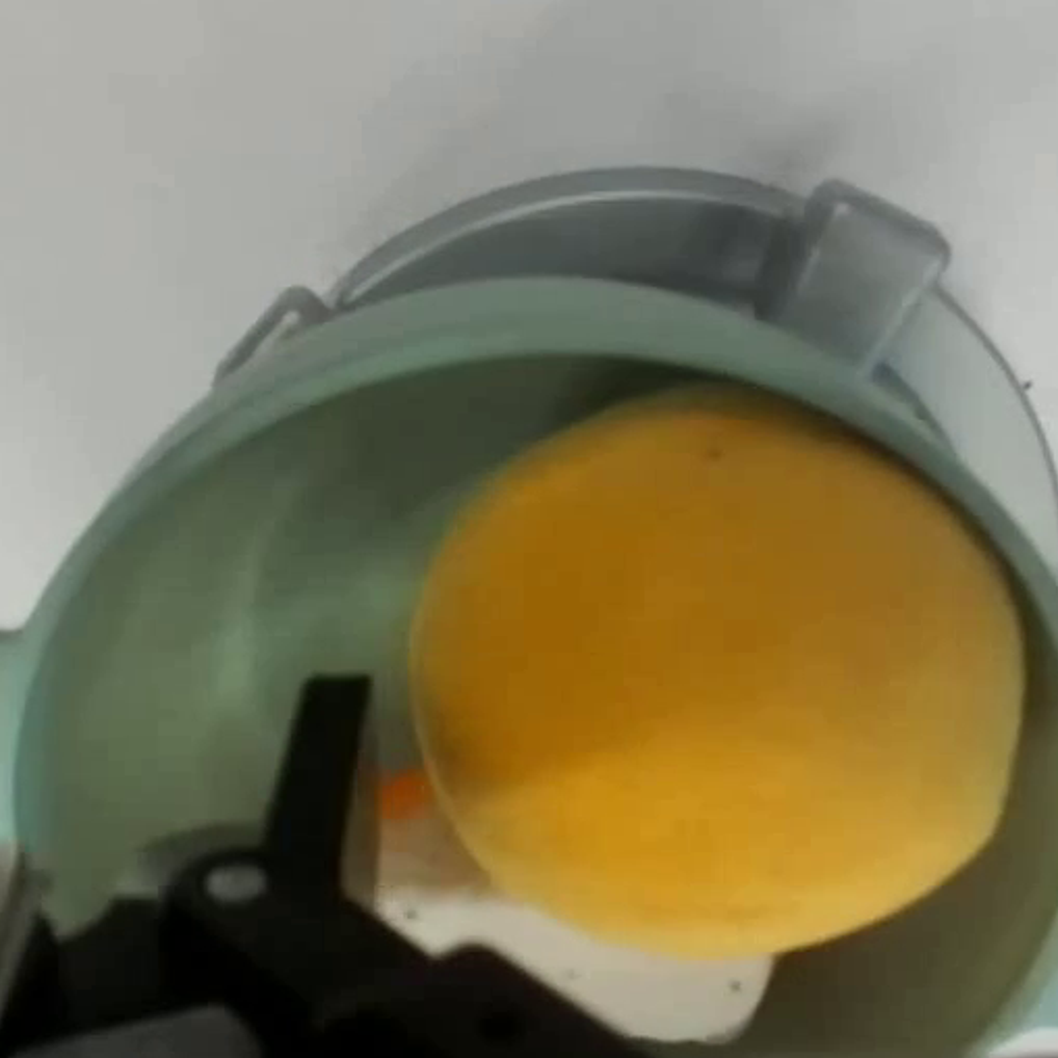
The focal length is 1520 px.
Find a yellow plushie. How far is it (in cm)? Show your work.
Position in the image: (713, 624)
Opposite edges: (429, 765), (1008, 584)
Span in the image = √((1008 - 429)² + (765 - 584)²) = 607 px
Physical span ≈ 6.2 cm
Distance = focal length × physical span / span in the image = 1520 × 6.2 / 607 = 15.5 cm
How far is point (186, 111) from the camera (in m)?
0.206
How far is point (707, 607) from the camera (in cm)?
15.0
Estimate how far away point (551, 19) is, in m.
0.201
